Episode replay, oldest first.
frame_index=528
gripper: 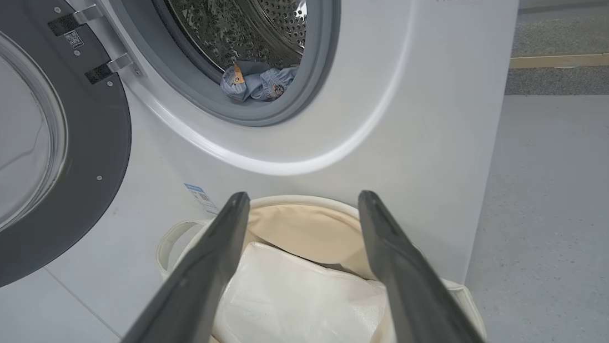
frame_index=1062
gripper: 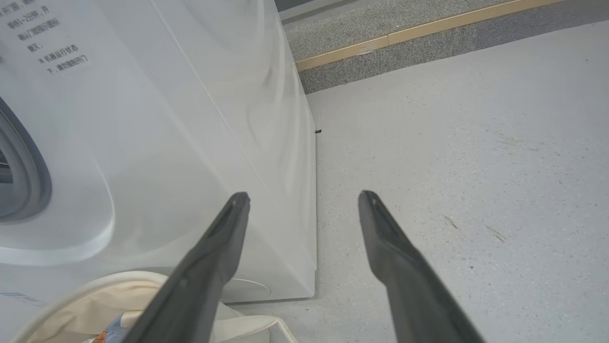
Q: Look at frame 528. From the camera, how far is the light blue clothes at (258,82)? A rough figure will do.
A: 469 millimetres.
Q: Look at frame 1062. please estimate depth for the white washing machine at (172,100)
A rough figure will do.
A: 197 millimetres.
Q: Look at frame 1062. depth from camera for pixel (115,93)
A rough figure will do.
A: 182 millimetres.
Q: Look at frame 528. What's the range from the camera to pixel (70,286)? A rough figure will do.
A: 765 millimetres.
